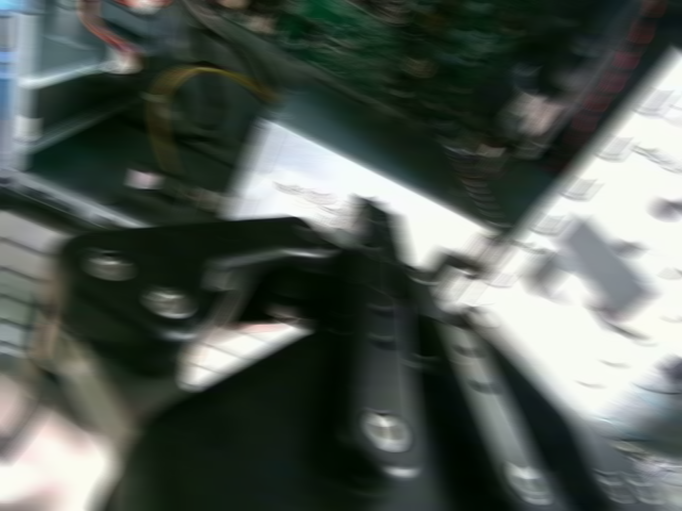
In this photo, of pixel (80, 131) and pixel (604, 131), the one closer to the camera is pixel (604, 131).
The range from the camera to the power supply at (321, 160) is 20.9 cm.
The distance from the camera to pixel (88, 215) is 22.1 cm.
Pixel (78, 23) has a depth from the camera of 28.5 cm.
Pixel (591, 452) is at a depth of 8.2 cm.
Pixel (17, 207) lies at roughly 21.5 cm from the camera.
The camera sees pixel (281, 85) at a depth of 33.4 cm.
